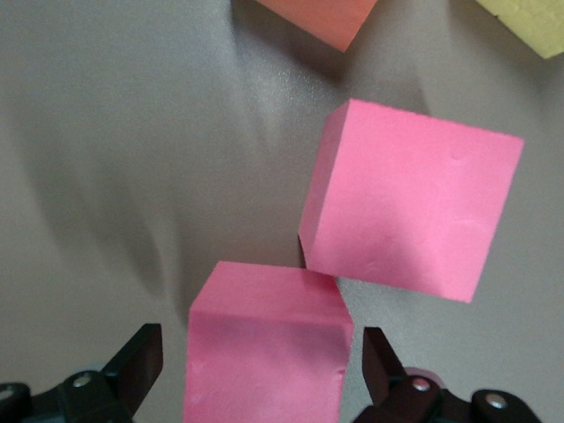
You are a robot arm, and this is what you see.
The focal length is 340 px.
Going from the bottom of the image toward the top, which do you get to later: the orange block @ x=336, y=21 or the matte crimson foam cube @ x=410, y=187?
the orange block

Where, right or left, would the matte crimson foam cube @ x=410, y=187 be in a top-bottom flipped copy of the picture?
right

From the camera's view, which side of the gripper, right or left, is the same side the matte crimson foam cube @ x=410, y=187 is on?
right

